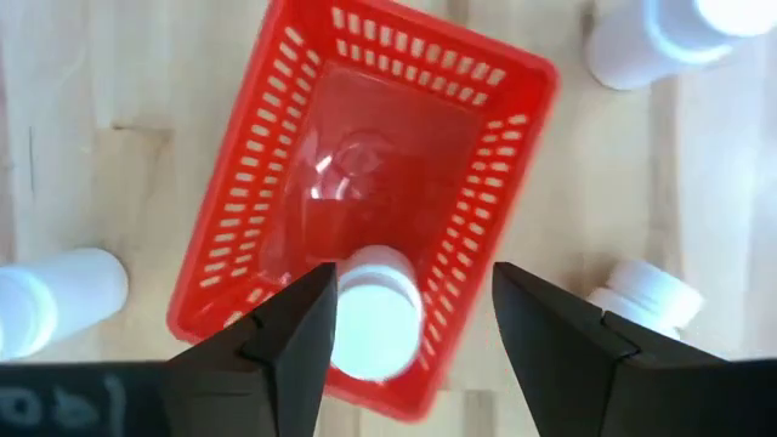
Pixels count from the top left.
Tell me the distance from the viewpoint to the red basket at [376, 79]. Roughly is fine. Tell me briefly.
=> It's about 8 inches away.
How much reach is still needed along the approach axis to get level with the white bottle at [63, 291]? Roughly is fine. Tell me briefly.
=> Approximately 2 inches.
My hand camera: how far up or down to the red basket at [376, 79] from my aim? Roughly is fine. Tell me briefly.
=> Roughly 2 inches up.
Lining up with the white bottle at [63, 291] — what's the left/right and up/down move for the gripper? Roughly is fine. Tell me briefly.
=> 6 inches to the left and 1 inch down should do it.
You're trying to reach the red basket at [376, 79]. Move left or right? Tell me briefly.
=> Left, judging by the image.
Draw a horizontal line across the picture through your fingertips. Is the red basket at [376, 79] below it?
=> No.
